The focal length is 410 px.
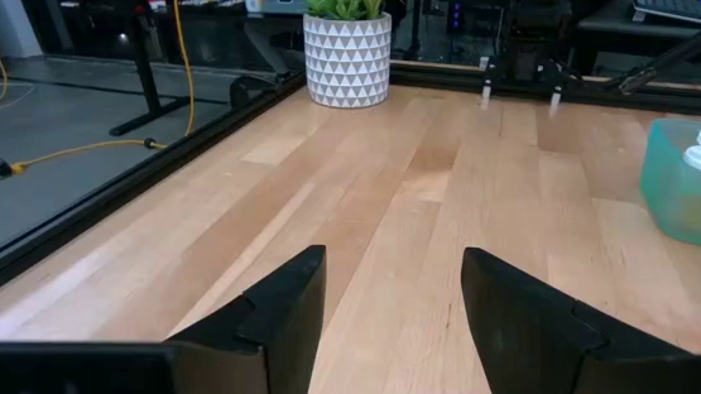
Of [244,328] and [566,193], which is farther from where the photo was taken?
[566,193]

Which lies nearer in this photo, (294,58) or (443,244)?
(443,244)

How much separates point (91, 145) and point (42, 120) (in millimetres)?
668

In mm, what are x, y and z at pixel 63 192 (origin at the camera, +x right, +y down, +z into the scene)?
(-1318, -21, 1894)

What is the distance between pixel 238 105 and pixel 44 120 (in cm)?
273.8

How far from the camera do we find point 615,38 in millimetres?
917

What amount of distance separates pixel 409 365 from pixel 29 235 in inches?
12.39

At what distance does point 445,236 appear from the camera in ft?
1.16

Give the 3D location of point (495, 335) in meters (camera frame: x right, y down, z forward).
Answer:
(0.030, 0.029, 0.085)

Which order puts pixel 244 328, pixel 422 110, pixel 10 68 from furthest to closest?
pixel 10 68 > pixel 422 110 > pixel 244 328

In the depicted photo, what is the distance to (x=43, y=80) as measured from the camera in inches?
135.89

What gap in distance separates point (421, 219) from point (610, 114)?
43.3 cm

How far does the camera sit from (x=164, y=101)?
9.755 ft

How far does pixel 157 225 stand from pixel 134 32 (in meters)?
2.54

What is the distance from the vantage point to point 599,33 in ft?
3.05

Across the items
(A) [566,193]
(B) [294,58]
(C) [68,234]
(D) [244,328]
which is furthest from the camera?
(B) [294,58]

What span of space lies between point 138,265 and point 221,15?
6.373 ft

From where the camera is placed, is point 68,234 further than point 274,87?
No

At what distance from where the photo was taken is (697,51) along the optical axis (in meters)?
0.67

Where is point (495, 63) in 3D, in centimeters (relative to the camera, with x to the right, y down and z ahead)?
(24.6, -22.5, 68.2)

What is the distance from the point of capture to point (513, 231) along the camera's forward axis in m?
0.36

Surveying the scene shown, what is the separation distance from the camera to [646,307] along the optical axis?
280mm

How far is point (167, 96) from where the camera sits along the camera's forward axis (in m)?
3.07
